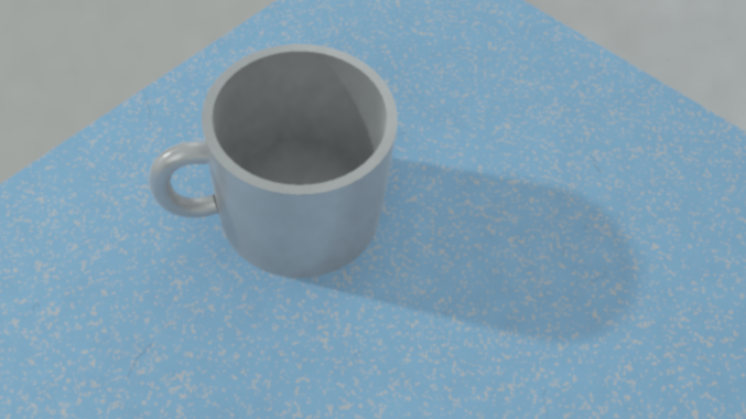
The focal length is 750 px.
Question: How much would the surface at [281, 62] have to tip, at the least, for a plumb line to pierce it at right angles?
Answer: 90 deg.

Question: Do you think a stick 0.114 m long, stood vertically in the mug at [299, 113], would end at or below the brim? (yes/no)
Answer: No.

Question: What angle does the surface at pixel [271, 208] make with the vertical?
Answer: 0 deg.

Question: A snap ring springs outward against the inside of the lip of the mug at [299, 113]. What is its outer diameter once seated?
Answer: 0.076 m.

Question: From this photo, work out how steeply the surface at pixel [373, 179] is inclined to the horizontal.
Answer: 90 deg.

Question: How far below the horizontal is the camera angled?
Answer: 56 deg.

